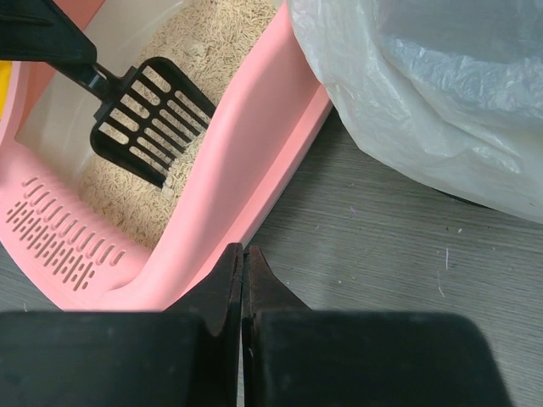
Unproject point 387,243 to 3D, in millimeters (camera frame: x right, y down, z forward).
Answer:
(96, 34, 313)

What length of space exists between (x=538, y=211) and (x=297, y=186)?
0.673ft

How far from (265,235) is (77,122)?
0.832ft

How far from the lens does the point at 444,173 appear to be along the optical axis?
16.9 centimetres

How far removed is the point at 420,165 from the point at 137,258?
210mm

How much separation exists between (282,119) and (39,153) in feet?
0.897

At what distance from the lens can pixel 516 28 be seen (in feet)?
0.389

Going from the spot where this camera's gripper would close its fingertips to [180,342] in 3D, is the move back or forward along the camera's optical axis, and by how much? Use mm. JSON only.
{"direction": "back", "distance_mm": 115}

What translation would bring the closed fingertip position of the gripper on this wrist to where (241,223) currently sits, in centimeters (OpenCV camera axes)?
(-1.0, -0.6, 11.3)

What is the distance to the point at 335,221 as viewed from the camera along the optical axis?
32.9 centimetres

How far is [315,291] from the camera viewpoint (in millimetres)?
318

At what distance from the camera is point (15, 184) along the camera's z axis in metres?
0.326

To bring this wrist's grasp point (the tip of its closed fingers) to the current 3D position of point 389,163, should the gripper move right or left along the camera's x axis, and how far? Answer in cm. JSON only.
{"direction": "right", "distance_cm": 6.9}

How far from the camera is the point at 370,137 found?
18.0 cm

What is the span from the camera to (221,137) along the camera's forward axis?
22.1 centimetres

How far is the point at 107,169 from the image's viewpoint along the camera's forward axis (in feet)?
1.328

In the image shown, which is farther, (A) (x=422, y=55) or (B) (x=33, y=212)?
(B) (x=33, y=212)

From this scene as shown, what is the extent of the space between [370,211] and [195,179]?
6.47 inches

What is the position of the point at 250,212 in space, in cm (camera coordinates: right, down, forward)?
(-1.5, 0.6, 26.2)

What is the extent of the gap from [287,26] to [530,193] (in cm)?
15.5

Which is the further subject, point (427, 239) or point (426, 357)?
point (427, 239)

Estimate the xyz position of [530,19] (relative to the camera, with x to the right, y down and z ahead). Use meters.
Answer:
(0.077, -0.055, 0.115)

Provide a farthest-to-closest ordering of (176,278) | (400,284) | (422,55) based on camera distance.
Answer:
(400,284) → (176,278) → (422,55)

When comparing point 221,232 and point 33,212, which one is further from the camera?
point 33,212

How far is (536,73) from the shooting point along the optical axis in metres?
0.125

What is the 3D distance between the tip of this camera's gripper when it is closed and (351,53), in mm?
102

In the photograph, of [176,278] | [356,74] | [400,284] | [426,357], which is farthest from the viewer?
[400,284]
